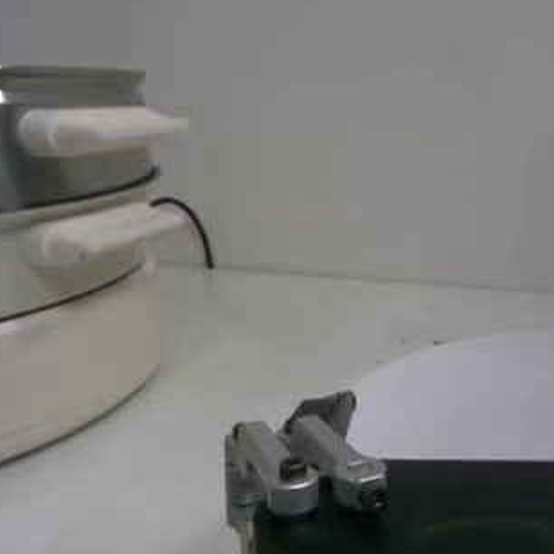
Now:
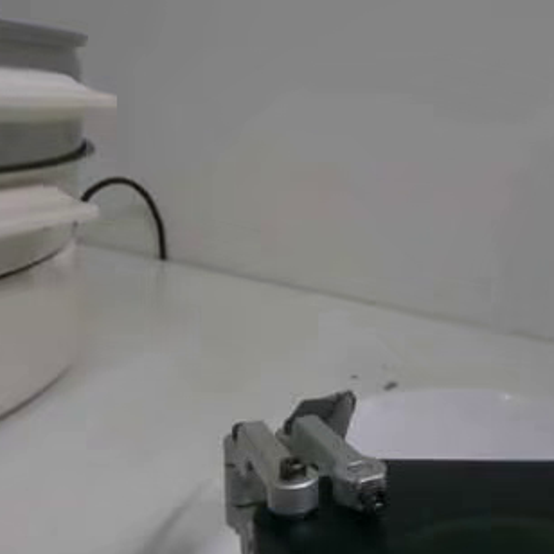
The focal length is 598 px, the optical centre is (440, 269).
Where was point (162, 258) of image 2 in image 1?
[210, 266]
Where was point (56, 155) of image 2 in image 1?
[139, 176]
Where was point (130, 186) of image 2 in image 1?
[174, 203]
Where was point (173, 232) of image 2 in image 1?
[217, 241]
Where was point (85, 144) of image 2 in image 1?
[154, 166]
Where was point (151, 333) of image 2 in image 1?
[220, 328]
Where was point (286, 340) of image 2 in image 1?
[338, 320]
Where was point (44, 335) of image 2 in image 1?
[145, 331]
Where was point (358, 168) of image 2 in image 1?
[378, 161]
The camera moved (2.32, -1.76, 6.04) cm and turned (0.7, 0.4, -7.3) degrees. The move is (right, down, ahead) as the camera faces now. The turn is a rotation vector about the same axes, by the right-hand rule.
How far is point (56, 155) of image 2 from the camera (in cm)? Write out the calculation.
Match in image 1: (139, 176)
Lens distortion: small
Corrected for the turn = (139, 176) rotated by (-0.7, -0.4, 7.3) degrees = (148, 145)
Parallax in x = 148 - 56 = 92 px
Pixels from centre = 148 - 440 = -292 px
Depth = (focal length * move right - pixels from centre * move ahead) / parallax = (598 * 2.32 - (-292) * 6.04) / 92 = (1387.36 - (-1763.68)) / 92 = 3151.04 / 92 = 34.3 cm
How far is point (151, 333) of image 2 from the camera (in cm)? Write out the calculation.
Match in image 1: (220, 328)
Lens distortion: small
Corrected for the turn = (220, 328) rotated by (-0.7, -0.4, 7.3) degrees = (209, 307)
Parallax in x = 209 - 151 = 58 px
Pixels from centre = 209 - 440 = -231 px
Depth = (focal length * move right - pixels from centre * move ahead) / parallax = (598 * 2.32 - (-231) * 6.04) / 58 = (1387.36 - (-1395.24)) / 58 = 2782.6 / 58 = 48.0 cm
